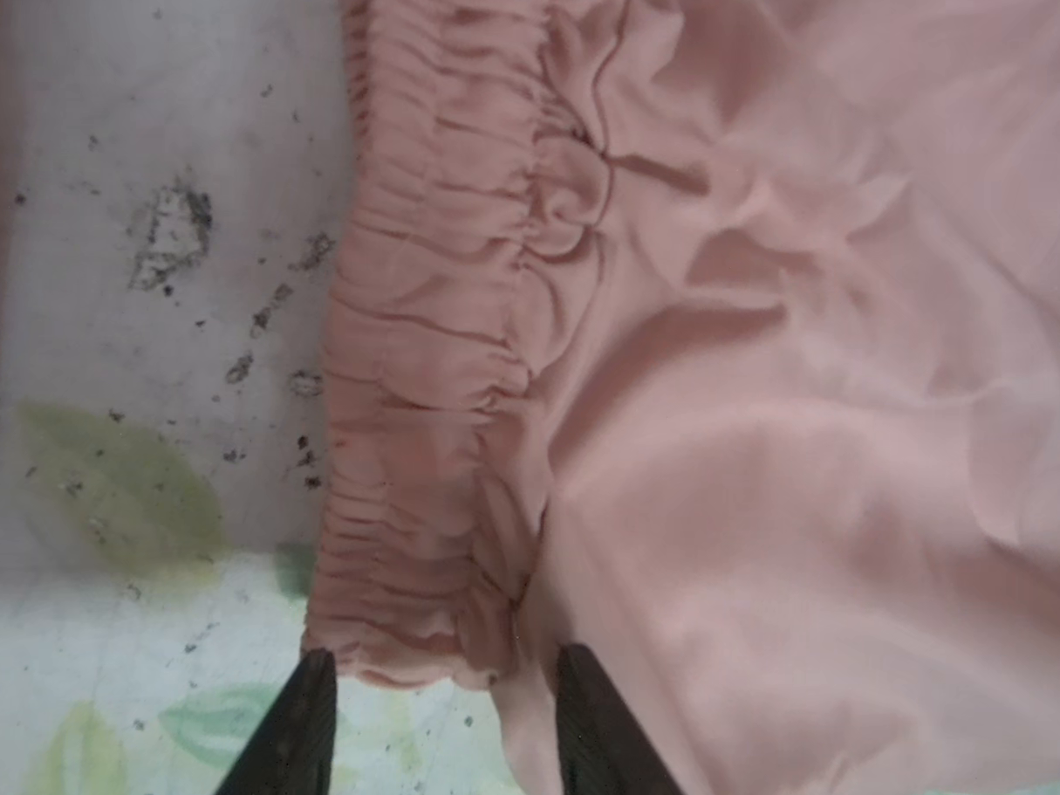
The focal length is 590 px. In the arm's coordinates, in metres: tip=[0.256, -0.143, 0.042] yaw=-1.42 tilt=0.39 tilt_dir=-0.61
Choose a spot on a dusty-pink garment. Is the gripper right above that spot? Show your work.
Dusty-pink garment: at (817, 339)
Going straight down, the gripper lands at: (427, 641)
Offset right in the picture ≈ 0.086 m
Offset up in the picture ≈ 0.047 m
Picture right, in the arm's axes = (cos(yaw), sin(yaw)) = (cos(-1.42), sin(-1.42)) = (0.150, -0.989)
Picture up, in the arm's axes = (-sin(yaw), cos(yaw)) = (0.989, 0.150)
Move = offset right × picture right + offset up × picture up = 0.086 × (0.150, -0.989) + 0.047 × (0.989, 0.150) = (0.059, -0.078) m
Goal = tip + move = (0.256, -0.143) + (0.059, -0.078) = (0.315, -0.221) m
Distance to move = √(0.059² + (-0.078)²) = 0.098 m
Lined up (within 0.02 m)? 0.098 ≥ 0.02, so no
